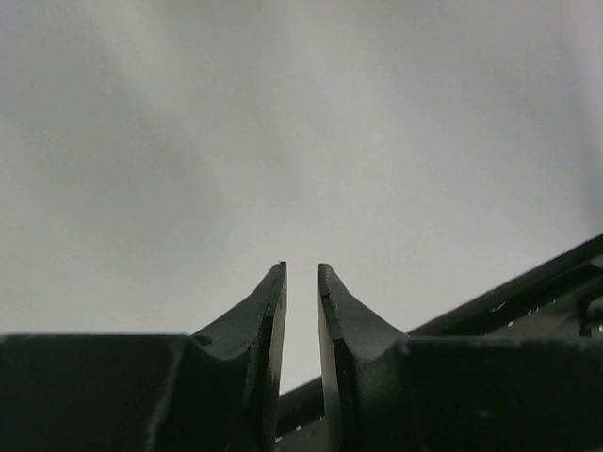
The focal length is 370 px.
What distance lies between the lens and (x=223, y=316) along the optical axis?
9.3cm

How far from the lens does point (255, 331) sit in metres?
0.08

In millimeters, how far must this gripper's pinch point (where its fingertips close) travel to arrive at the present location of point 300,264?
120

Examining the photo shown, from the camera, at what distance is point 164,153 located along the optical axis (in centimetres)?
22.7

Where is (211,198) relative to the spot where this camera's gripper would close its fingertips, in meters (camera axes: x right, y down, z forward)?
(-0.059, -0.038, 0.092)

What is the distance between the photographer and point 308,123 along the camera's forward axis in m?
0.24

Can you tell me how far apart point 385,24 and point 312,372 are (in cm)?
26.2

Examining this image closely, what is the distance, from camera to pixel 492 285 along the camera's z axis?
1.016 feet

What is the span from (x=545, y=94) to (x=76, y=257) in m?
0.34

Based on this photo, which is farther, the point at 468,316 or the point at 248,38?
the point at 468,316

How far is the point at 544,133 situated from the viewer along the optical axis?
0.27m

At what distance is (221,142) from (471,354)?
21.8cm

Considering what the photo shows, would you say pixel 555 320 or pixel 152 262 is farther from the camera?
pixel 555 320

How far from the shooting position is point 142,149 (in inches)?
8.82

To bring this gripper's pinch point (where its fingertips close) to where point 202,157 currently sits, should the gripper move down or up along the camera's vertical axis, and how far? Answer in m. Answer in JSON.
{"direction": "up", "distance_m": 0.063}

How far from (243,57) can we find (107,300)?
18.6 cm

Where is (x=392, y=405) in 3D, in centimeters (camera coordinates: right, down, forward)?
(1.0, 2.1, 4.3)

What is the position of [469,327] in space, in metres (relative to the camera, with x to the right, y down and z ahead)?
(0.146, 0.087, 0.323)

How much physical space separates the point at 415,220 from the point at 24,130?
0.846 ft

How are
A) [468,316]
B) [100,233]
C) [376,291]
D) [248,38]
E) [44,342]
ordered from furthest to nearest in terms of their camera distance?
[468,316] > [376,291] > [100,233] > [248,38] > [44,342]

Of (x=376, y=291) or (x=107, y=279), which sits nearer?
(x=107, y=279)

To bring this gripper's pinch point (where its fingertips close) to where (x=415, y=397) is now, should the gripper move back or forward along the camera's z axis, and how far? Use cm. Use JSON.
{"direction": "back", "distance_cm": 11.5}

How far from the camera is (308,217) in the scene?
0.845ft

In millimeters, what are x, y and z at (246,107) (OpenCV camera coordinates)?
(-36, -75, 226)

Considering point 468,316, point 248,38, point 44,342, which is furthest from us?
point 468,316

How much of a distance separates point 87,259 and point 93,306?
1.42 inches

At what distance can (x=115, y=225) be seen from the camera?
237 mm
